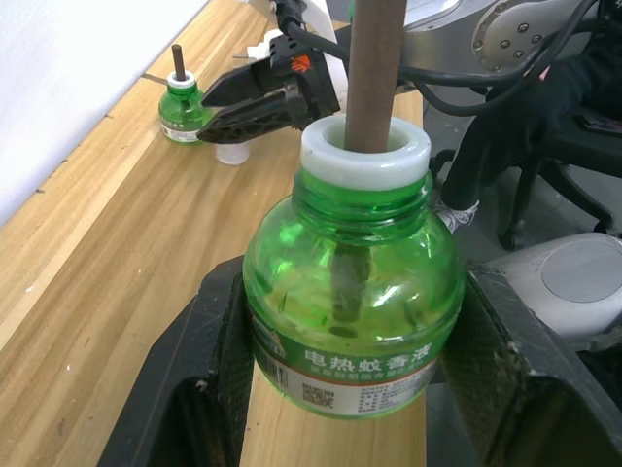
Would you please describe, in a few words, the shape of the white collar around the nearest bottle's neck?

A round ring

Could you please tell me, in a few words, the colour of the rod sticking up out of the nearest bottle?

Brown

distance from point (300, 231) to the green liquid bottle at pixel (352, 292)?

about 1.4 cm

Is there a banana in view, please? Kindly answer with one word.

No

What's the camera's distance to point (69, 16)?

about 27.8 cm

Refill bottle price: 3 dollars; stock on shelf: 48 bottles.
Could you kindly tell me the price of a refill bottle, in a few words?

3 dollars

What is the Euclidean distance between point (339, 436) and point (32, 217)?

about 24.4 cm

